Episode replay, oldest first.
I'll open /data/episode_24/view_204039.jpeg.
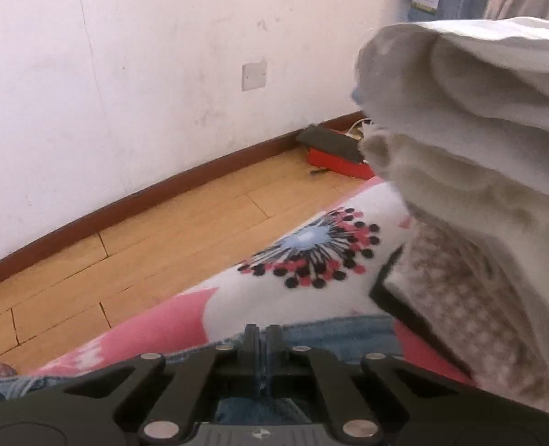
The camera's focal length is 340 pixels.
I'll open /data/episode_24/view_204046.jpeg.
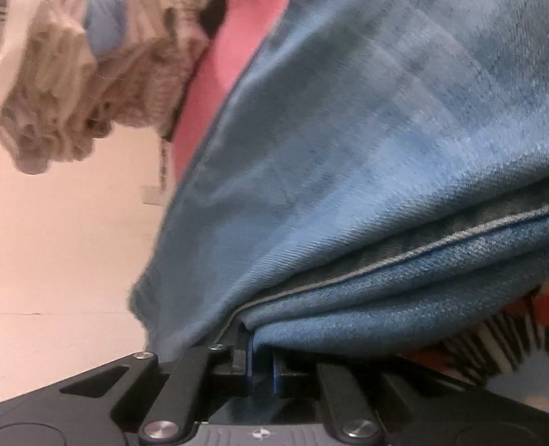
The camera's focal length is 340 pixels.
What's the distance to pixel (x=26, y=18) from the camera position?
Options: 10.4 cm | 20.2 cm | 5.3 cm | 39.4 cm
20.2 cm
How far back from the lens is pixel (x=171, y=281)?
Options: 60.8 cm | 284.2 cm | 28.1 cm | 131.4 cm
28.1 cm
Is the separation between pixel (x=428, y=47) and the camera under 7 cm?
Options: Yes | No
No
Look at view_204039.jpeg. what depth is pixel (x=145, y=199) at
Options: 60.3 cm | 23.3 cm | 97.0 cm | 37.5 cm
97.0 cm
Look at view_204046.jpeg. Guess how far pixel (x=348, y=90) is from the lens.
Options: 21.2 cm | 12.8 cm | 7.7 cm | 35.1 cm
12.8 cm
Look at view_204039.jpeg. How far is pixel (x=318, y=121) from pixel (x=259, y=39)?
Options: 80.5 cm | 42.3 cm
42.3 cm
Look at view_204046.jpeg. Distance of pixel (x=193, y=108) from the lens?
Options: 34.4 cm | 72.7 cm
34.4 cm
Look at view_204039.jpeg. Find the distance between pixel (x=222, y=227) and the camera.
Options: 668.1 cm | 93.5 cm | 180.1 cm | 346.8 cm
93.5 cm
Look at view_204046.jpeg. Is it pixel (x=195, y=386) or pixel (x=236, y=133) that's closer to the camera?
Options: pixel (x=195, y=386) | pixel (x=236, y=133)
pixel (x=195, y=386)
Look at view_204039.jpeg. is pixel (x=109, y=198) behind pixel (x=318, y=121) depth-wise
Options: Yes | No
No
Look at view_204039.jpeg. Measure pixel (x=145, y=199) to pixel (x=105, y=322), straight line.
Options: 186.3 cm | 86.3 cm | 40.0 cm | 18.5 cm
40.0 cm
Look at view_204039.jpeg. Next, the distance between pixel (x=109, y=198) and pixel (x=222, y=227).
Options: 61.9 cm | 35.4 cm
35.4 cm
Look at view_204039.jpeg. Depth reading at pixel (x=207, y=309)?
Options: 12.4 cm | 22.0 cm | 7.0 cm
22.0 cm
